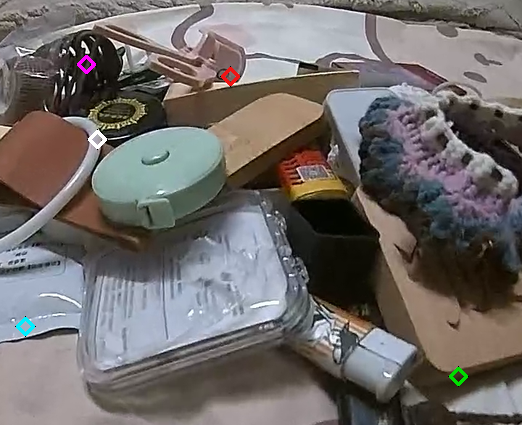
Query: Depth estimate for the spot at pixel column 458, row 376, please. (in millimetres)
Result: 116 mm
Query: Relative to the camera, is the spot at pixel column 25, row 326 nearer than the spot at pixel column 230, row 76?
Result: Yes
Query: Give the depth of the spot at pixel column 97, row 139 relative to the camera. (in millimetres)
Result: 177 mm
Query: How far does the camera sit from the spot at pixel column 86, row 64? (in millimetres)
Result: 225 mm
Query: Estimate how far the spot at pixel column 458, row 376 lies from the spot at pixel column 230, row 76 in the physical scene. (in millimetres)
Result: 211 mm
